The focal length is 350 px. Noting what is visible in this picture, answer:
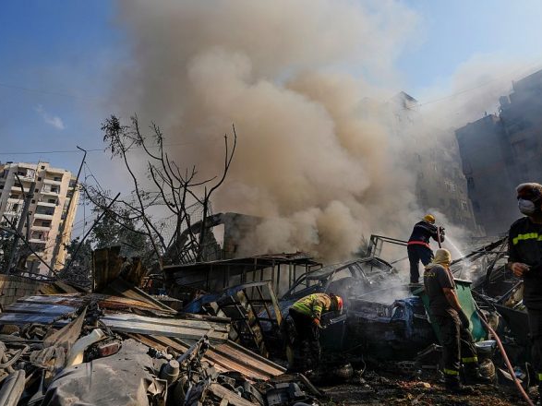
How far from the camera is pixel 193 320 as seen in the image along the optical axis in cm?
453

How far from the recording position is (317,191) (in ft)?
50.8

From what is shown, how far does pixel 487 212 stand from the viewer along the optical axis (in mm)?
28208

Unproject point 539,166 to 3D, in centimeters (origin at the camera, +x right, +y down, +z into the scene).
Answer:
(2020, -274, 2465)

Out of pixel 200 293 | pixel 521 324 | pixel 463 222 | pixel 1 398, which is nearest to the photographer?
pixel 1 398

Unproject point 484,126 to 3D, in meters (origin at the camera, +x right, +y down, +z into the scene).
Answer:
(18.66, -6.65, 28.98)

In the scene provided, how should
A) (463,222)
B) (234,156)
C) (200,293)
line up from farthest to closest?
1. (463,222)
2. (234,156)
3. (200,293)

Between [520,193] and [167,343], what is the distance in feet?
12.3

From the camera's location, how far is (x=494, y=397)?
3193 mm

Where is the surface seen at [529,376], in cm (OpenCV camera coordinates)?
(282, 188, 358)

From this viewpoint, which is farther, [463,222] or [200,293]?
[463,222]

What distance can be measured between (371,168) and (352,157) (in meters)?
1.58

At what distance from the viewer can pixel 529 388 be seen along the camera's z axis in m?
3.49

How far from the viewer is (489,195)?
1111 inches

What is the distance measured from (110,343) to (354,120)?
1596 cm

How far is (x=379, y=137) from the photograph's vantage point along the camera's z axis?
17.6 metres

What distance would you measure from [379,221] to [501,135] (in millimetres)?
18347

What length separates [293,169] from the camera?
14912mm

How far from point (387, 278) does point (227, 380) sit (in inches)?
197

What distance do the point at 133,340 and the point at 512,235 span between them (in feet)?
11.2

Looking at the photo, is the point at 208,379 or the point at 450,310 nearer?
the point at 208,379

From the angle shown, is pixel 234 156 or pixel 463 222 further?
pixel 463 222

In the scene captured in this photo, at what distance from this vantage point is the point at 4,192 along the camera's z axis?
4839cm
